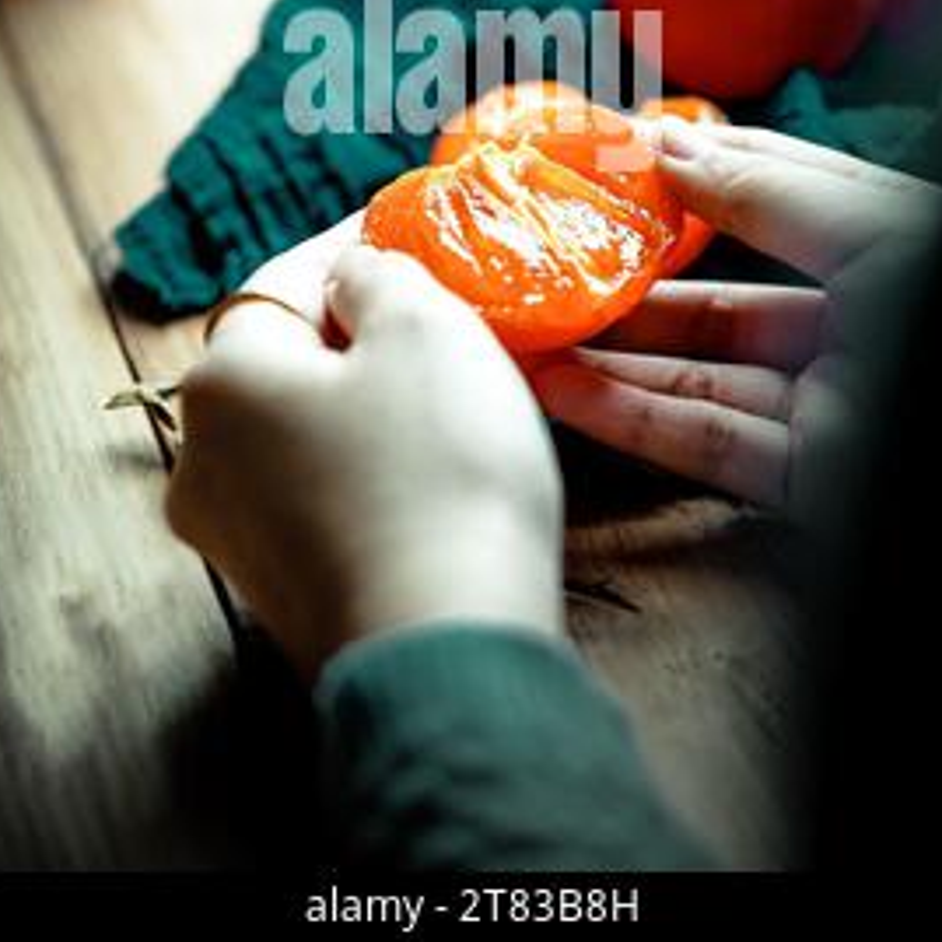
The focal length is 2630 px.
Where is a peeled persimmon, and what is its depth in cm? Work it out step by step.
Pixel: (523, 243)
Opposite edges: (376, 197), (656, 278)
Apparent size = √((656 - 376)² + (278 - 197)²) = 291 px
Physical size ≈ 6.3 cm
Depth = focal length × physical size / apparent size = 2630 × 6.3 / 291 = 56.9 cm
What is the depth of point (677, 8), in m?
0.678
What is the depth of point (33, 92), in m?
0.743
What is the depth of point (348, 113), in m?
0.683
